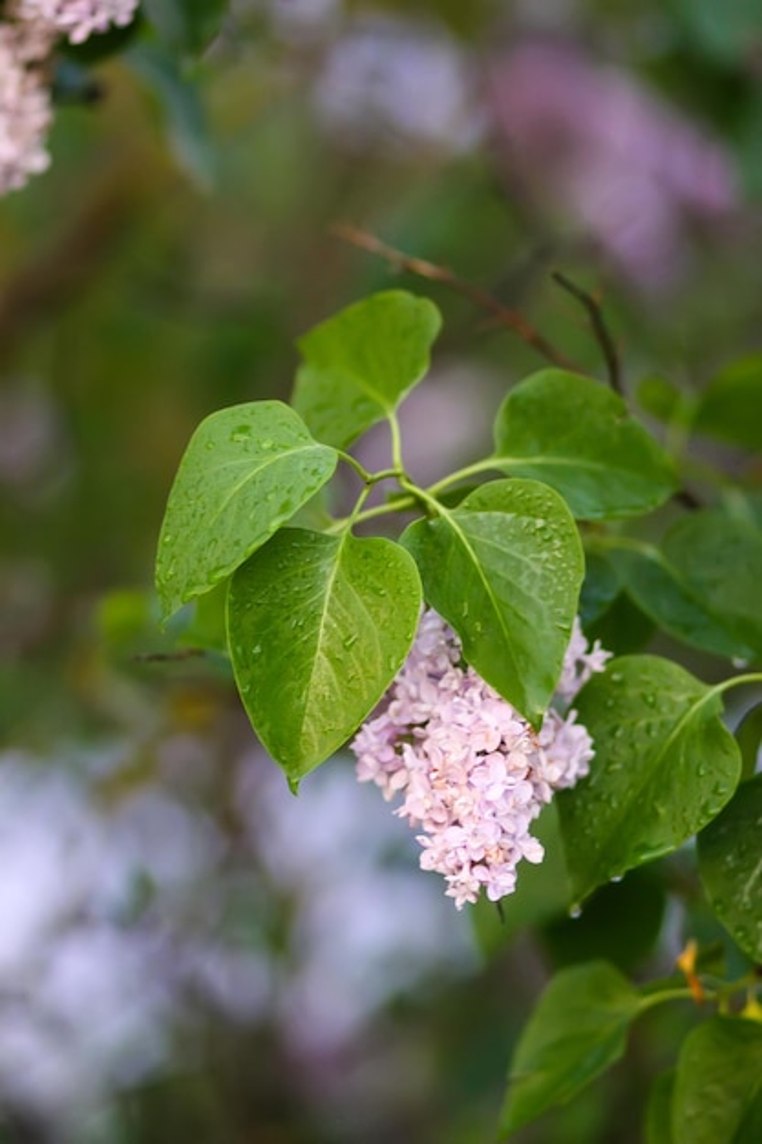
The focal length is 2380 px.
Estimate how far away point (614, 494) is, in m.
0.77
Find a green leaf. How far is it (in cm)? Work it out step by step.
Pixel: (318, 638)
Endpoints: (280, 764), (349, 534)
Size in the image = sqrt((349 - 280)^2 + (764 - 534)^2) = 240 px
Physical size ≈ 6.8 cm
Depth = focal length * physical size / size in the image = 2380 * 6.8 / 240 = 67.4 cm
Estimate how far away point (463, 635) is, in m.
0.68
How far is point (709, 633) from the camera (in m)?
0.81
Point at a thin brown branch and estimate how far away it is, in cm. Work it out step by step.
Pixel: (457, 287)
Endpoints: (337, 223), (578, 368)
Size in the image = sqrt((578 - 337)^2 + (368 - 223)^2) = 281 px
Physical size ≈ 11.1 cm
Depth = focal length * physical size / size in the image = 2380 * 11.1 / 281 = 94.0 cm
